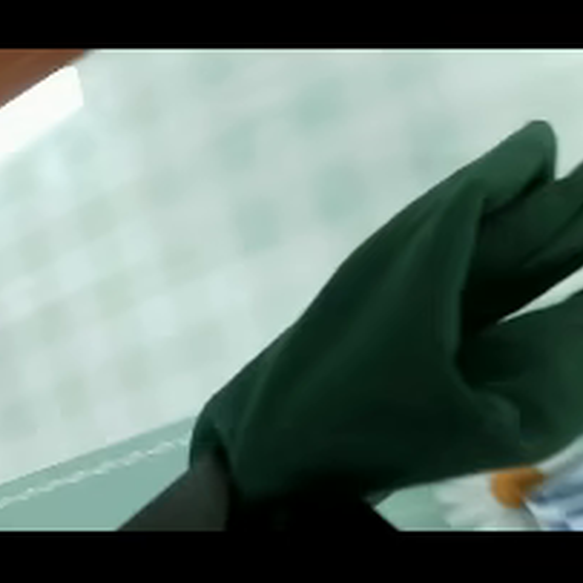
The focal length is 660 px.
Operator: Estimate the distance that separates the surface at (492, 489) and the surface at (90, 147).
(A) 102.1 centimeters
(B) 34.3 centimeters
(C) 71.0 centimeters
(D) 49.4 centimeters
Robot: D
Operator: How far is it from the surface at (139, 363) over to the surface at (225, 486)?
(A) 26.9 centimeters
(B) 50.7 centimeters
(C) 14.2 centimeters
(D) 95.7 centimeters
Robot: B
Operator: Which one is closer to the lens, the surface at (492, 489) or the surface at (122, 162), in this image?
(A) the surface at (122, 162)
(B) the surface at (492, 489)
Robot: B
